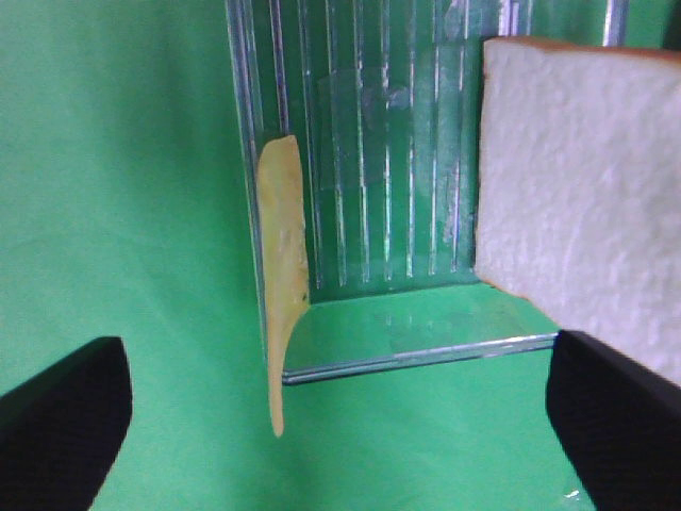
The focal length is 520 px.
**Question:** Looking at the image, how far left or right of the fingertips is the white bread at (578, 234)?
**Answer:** right 84 mm

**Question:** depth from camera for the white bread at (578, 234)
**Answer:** 183 mm

